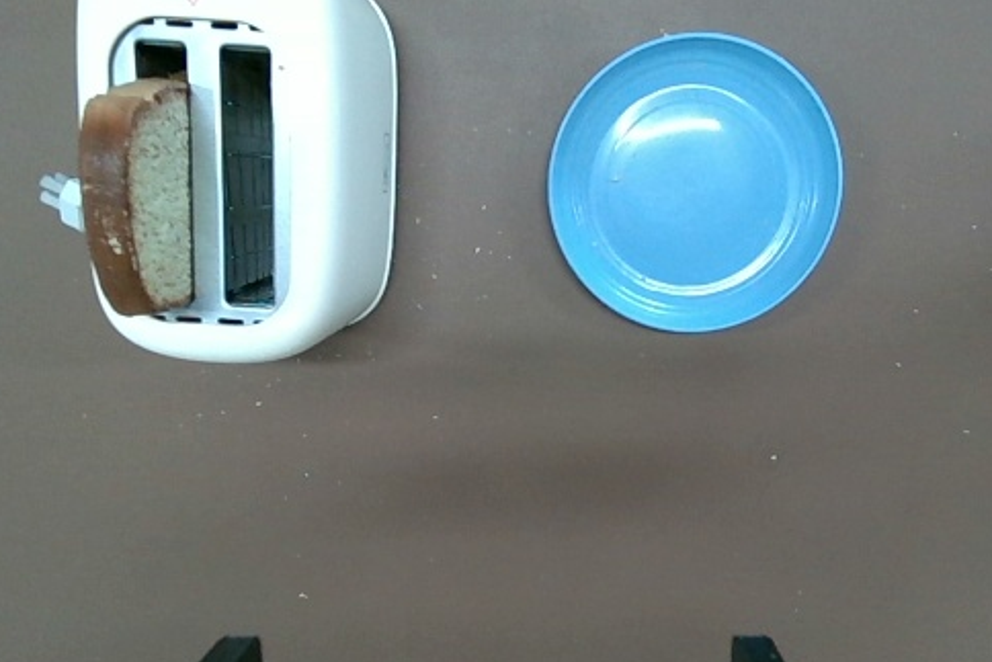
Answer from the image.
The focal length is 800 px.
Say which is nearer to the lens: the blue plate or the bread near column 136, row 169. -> It looks like the bread is nearer.
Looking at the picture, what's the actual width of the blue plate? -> The blue plate: about 19.6 cm.
